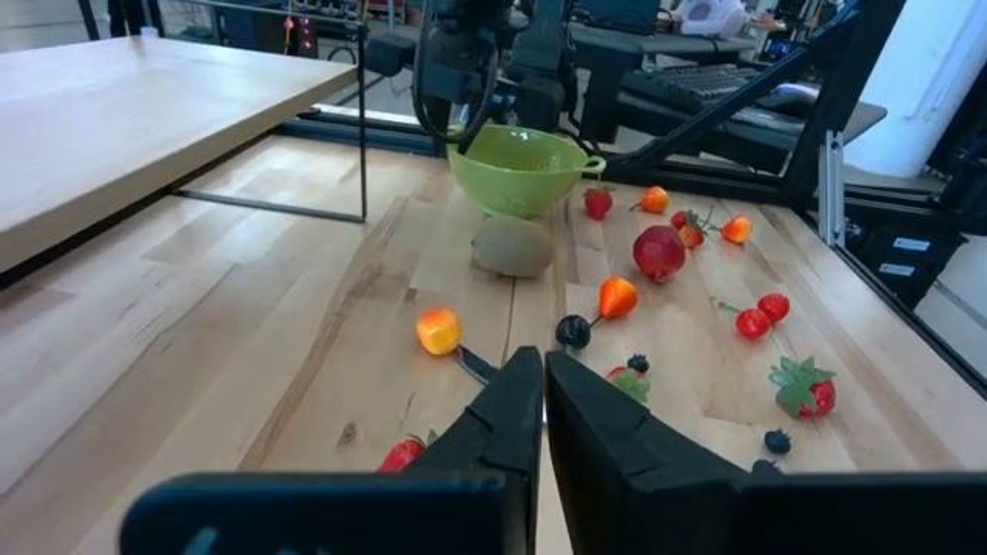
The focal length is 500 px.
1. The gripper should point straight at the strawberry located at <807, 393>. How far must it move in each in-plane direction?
0.193 meters right, 0.125 meters down
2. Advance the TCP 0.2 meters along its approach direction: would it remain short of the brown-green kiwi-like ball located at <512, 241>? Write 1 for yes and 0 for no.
1
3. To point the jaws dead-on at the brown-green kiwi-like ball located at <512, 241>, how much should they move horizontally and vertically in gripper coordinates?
0.001 meters right, 0.056 meters down
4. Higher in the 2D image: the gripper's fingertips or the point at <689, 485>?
The gripper's fingertips
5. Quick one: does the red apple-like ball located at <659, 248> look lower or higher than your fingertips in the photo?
Higher
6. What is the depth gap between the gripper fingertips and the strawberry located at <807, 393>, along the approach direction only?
0.186 meters
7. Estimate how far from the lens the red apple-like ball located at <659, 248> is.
0.452 meters
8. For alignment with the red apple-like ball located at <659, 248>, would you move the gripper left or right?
Right
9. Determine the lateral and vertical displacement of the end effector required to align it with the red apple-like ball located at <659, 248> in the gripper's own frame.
0.134 meters right, 0.070 meters down
